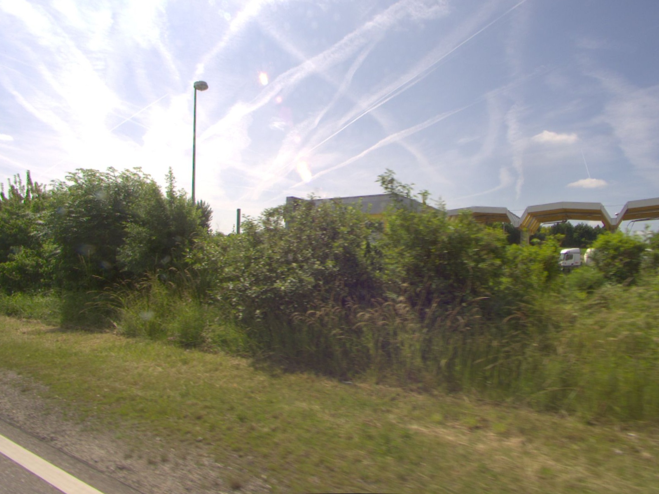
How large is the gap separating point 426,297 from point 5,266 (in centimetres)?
1312

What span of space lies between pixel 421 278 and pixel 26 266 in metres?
12.5

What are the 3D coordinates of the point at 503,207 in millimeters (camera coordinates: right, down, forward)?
(10417, -2255, 23681)

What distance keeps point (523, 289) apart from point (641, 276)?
77.3 inches

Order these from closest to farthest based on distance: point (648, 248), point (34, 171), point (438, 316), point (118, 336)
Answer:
1. point (438, 316)
2. point (648, 248)
3. point (118, 336)
4. point (34, 171)

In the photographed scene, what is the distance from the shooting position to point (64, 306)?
33.8ft

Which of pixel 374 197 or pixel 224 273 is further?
pixel 374 197

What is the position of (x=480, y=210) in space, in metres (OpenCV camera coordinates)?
(9.32, -2.19, 24.44)

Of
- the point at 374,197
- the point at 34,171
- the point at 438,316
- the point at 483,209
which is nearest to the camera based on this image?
the point at 438,316

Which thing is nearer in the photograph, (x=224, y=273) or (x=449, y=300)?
(x=449, y=300)

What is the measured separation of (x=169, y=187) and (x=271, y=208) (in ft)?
13.0

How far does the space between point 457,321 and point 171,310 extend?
5812 millimetres

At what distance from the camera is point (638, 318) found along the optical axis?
4.51 meters

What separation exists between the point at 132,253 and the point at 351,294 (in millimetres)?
5624

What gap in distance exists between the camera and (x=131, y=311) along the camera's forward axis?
28.0 ft

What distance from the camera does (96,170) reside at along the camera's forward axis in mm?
11546

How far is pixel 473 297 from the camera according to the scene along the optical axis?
5.45 metres

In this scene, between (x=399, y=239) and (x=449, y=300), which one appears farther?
(x=399, y=239)

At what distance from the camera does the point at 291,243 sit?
6981 mm

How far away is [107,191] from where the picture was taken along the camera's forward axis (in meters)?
11.7

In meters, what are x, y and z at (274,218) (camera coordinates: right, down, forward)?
(-1.04, -0.52, 7.85)

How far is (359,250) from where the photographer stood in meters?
7.08

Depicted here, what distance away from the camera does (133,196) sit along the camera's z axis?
11763 millimetres
